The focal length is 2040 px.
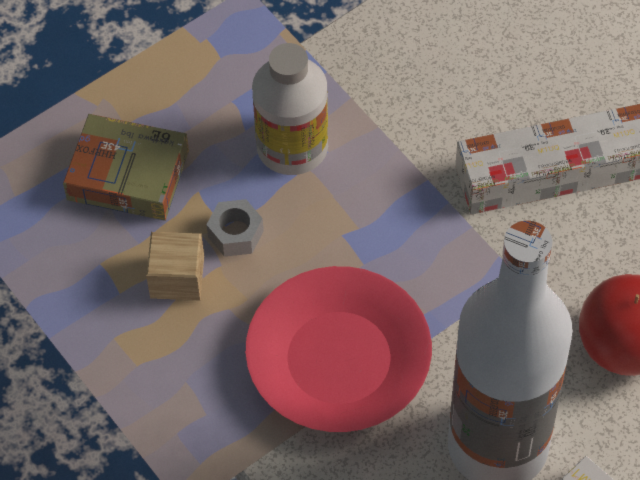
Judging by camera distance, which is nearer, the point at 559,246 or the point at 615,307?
the point at 615,307

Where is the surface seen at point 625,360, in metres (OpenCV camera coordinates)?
(0.226, 0.089, 1.511)

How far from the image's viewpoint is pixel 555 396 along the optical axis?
1409 millimetres

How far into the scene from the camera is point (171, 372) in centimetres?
156.3

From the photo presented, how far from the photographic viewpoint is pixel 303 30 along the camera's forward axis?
276.1 cm

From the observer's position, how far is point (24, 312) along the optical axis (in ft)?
8.36

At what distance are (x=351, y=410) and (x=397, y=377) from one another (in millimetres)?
44

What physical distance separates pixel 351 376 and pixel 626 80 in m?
0.36

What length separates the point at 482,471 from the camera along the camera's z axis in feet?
4.89

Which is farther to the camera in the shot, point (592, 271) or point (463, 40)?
point (463, 40)

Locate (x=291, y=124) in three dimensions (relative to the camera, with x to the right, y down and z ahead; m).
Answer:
(-0.022, -0.090, 1.587)

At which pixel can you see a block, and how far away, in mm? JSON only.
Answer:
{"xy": [175, 266], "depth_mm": 1565}

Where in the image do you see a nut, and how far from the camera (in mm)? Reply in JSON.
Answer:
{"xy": [229, 215], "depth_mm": 1620}

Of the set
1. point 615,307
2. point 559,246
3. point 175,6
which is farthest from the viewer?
point 175,6

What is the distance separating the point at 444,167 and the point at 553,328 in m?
0.34

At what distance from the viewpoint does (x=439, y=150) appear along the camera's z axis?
1661 mm

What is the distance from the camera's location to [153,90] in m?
1.69

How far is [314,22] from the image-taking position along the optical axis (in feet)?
9.08

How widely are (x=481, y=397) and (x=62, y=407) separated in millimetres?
1175
